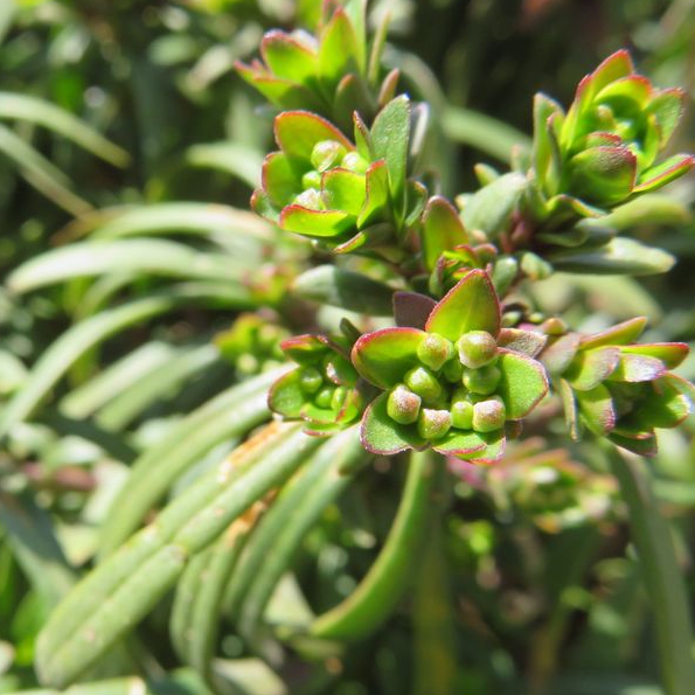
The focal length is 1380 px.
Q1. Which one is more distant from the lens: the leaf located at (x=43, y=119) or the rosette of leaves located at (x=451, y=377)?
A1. The leaf

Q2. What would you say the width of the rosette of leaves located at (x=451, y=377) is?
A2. 1.4 centimeters

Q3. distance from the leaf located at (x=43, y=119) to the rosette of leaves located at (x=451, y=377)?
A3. 8.0 centimeters

